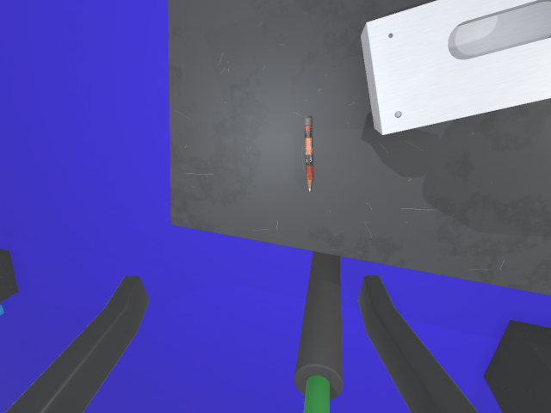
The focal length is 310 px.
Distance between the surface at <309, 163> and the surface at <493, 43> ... 24.0 cm
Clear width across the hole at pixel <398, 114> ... 0.7 cm
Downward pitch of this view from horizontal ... 68 deg
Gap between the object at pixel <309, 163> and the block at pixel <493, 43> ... 8.0 cm
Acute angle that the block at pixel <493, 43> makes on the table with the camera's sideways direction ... 14 deg
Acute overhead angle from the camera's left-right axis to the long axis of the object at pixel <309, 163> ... 86 deg
